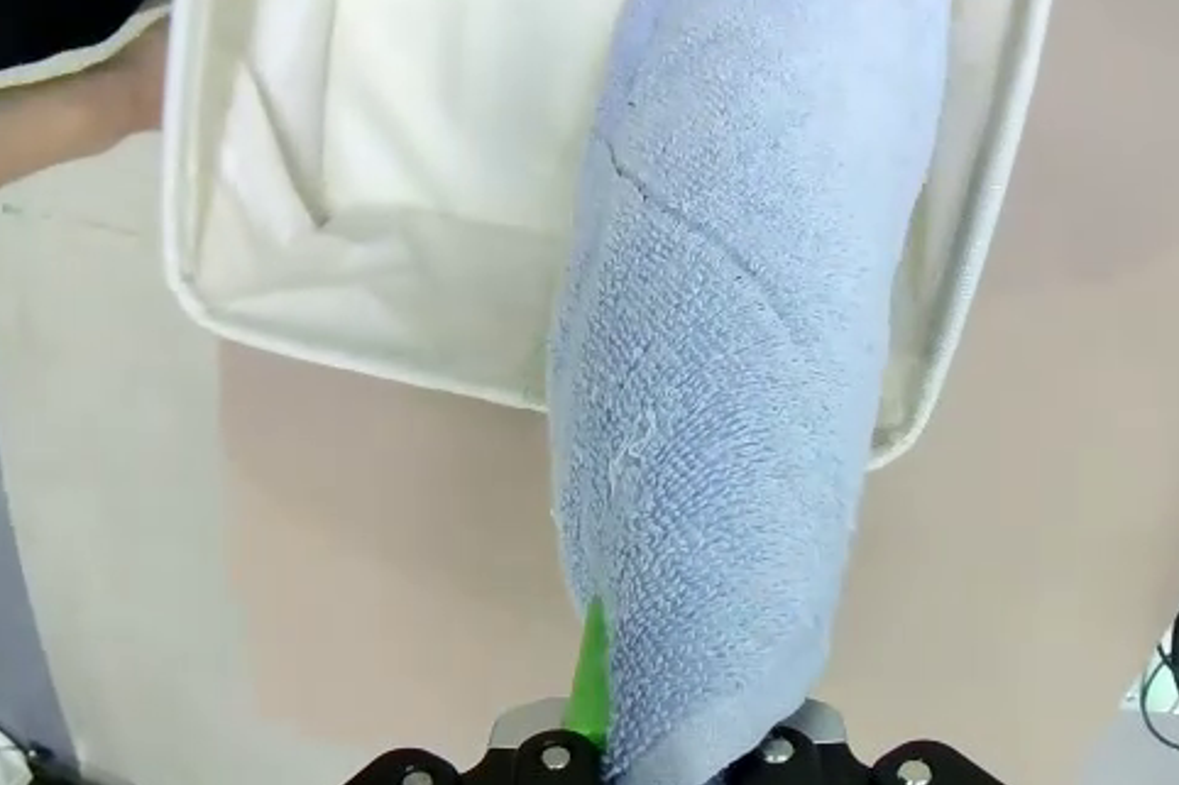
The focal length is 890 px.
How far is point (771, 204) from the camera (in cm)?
14.7
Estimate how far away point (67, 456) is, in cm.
155.8
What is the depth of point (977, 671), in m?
0.518
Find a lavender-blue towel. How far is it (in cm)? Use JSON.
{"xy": [747, 309], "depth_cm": 14.0}
